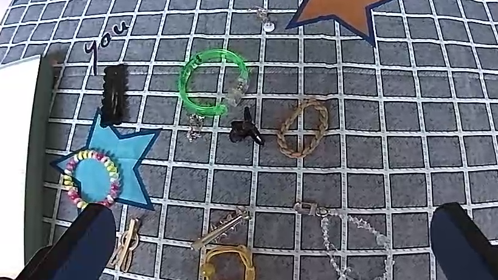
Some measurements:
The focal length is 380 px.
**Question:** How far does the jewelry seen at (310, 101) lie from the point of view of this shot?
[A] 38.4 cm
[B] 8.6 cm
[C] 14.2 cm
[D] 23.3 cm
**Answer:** [A]

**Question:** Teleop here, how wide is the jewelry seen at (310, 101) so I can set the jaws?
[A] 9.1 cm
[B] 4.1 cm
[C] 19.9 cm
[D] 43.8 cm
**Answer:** [B]

